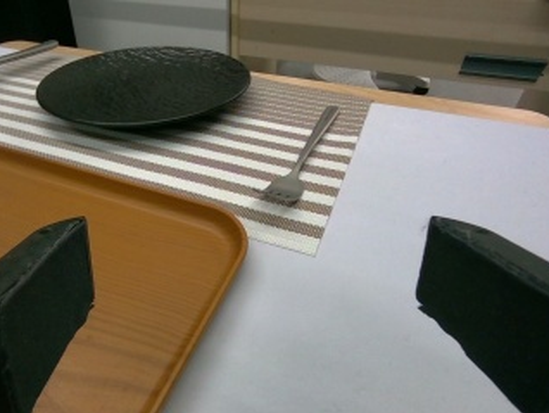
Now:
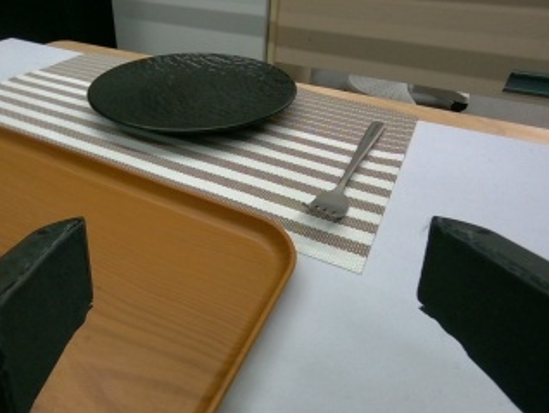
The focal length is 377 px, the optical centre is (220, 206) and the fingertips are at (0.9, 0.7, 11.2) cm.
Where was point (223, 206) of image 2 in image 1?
[177, 198]
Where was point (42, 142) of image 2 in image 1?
out of view
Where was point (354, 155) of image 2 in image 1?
[309, 140]
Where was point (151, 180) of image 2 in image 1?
[104, 177]
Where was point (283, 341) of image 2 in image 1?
[235, 327]
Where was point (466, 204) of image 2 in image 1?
[419, 182]
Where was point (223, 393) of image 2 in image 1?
[170, 387]
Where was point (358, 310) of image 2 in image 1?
[311, 291]
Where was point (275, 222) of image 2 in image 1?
[229, 210]
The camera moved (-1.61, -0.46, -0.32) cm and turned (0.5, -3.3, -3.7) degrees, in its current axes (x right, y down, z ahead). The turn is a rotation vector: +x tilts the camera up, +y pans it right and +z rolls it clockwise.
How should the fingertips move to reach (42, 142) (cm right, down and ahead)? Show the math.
Same point in image 1: out of view, so can't triangulate
Estimated depth ≈ 30.5 cm
Right of the camera = (x − centre x) × depth ÷ focal length = (42 − 220) × 30.5 ÷ 377 = -14.4 cm
Down from the camera = (y − centre y) × depth ÷ focal length = (142 − 206) × 30.5 ÷ 377 = -5.2 cm
From the fingertips = (right, down, depth) − fingertips = (-14.4, -5.2, 30.5) − (0.9, 0.7, 11.2) = (-15.3, -5.9, 19.3) cm
Would closing now pinch that exact spot? no
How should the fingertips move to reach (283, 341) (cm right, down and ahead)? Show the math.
Same point in image 1: (235, 327)
Lens distortion: small
Without the rotation = (235, 327) rotated by (-0.5, 3.3, 3.7) degrees = (249, 332)
Parallax in x = 249 − 283 = -34 px
Pixels from centre = 249 − 220 = 29 px
Depth = (focal length × move right − pixels from centre × move ahead) ÷ parallax = (377 × (-1.61) − 29 × (-0.32)) ÷ (-34) = (-606.97 − (-9.28)) ÷ (-34) = -597.69 ÷ (-34) = 17.6 cm
Right of the camera = (x − centre x) × depth ÷ focal length = (283 − 220) × 17.6 ÷ 377 = 2.9 cm
Down from the camera = (y − centre y) × depth ÷ focal length = (341 − 206) × 17.6 ÷ 377 = 6.3 cm
From the fingertips = (right, down, depth) − fingertips = (2.9, 6.3, 17.6) − (0.9, 0.7, 11.2) = (2.0, 5.6, 6.4) cm
Would closing now pinch that exact spot? no
